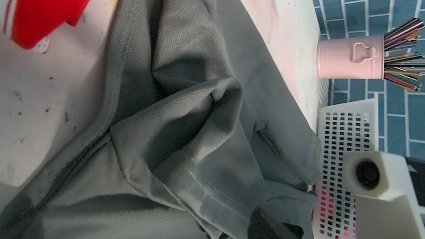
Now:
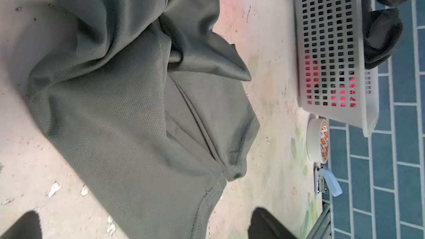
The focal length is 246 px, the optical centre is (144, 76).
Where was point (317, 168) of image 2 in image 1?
out of view
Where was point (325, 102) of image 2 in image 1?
[337, 235]
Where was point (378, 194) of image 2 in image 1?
out of view
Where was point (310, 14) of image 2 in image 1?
[330, 150]
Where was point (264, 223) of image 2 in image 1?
on the gripper
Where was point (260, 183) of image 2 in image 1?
out of view
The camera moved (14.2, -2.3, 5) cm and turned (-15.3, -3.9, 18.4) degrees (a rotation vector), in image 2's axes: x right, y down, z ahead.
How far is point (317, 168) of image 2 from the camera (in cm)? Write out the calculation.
Same point in image 1: out of view, so can't triangulate
Depth: about 59.3 cm
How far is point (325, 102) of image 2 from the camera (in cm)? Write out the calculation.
Same point in image 1: (337, 235)
Lens distortion: small, but non-square pixels can throw off triangulation
Depth: about 47.1 cm
